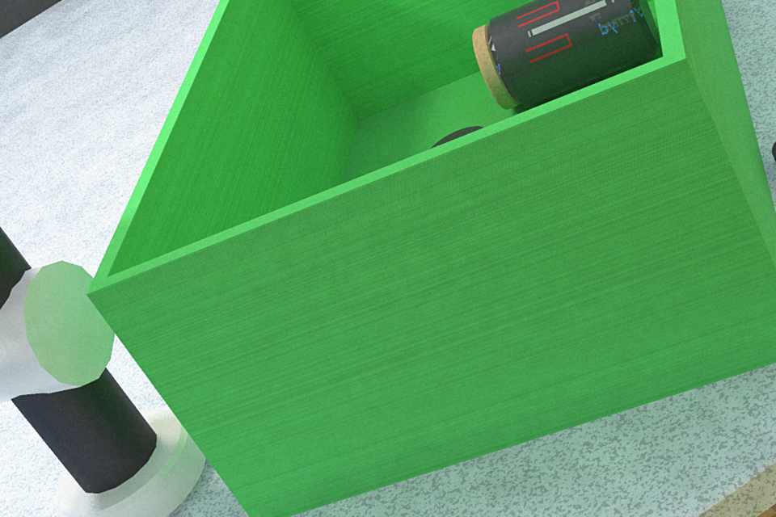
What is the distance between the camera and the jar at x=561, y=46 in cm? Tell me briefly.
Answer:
About 126.2 centimetres from the camera.
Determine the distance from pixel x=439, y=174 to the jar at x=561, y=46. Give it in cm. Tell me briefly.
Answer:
Best guess: 46.4 centimetres.
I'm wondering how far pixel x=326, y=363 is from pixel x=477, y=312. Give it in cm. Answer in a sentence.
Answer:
It comes to 10.7 centimetres.
